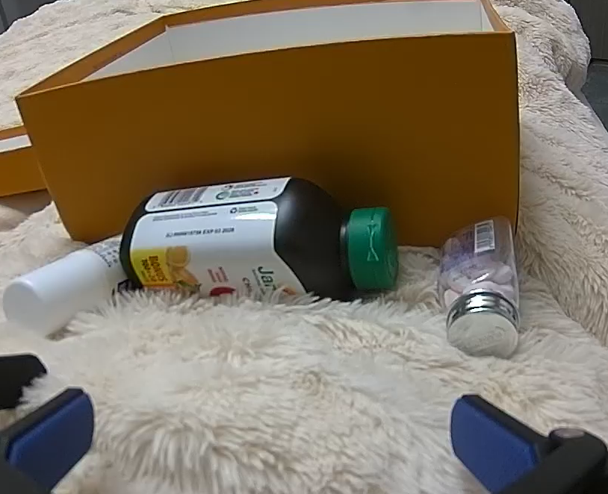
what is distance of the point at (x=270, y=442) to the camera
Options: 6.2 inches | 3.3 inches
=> 6.2 inches
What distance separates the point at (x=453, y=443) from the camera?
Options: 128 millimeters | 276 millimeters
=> 128 millimeters
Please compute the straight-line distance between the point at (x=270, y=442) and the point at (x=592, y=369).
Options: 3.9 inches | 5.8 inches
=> 5.8 inches
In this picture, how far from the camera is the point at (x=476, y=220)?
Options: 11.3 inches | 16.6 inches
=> 11.3 inches
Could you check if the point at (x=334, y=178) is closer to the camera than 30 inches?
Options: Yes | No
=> Yes
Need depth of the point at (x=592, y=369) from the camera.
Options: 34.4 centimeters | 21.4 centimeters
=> 21.4 centimeters
